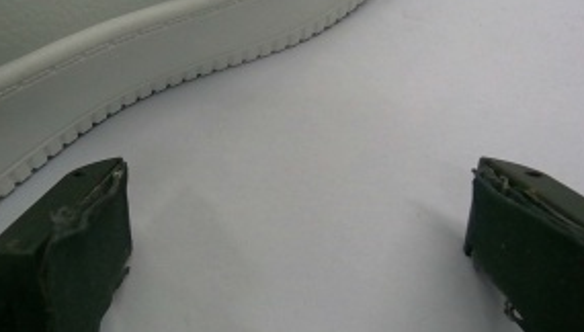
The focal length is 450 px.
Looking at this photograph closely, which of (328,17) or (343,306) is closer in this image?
(343,306)

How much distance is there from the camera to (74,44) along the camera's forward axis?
0.316 ft

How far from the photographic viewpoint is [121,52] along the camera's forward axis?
0.11m

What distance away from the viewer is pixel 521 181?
8.1 centimetres

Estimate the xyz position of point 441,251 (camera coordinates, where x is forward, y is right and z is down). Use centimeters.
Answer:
(10.7, 3.4, 2.0)

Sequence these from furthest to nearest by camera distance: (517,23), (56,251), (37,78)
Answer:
(517,23) → (37,78) → (56,251)

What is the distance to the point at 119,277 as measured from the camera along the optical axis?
87 millimetres

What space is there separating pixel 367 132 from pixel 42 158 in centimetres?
8.9

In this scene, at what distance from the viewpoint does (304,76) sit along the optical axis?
0.460 ft

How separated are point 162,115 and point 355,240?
0.07 m

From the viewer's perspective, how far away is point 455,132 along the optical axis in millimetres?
129

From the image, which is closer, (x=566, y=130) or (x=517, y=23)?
(x=566, y=130)

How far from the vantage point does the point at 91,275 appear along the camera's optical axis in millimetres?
69

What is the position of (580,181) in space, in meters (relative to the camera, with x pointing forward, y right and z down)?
(0.121, 0.075, 0.004)

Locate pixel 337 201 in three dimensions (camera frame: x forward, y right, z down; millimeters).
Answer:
(113, 11, 9)

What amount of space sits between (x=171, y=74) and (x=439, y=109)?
0.08 m

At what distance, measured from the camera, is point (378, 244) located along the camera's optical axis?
10.7 cm

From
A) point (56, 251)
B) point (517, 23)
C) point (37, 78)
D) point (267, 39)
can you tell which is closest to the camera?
point (56, 251)

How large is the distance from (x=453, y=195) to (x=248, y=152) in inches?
2.13

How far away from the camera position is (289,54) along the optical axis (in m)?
0.15

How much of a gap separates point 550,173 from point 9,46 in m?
0.13

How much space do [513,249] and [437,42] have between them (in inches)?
3.71

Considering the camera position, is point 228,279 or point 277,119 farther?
point 277,119
